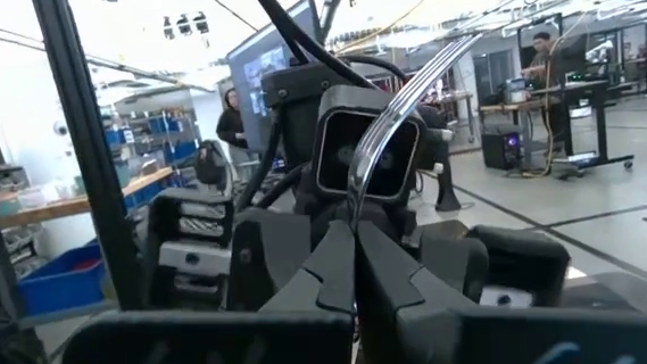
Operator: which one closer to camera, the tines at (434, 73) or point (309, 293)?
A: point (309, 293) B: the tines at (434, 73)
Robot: A
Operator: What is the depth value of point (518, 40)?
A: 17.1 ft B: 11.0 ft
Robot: A
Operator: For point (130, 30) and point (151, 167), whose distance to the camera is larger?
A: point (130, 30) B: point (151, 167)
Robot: A
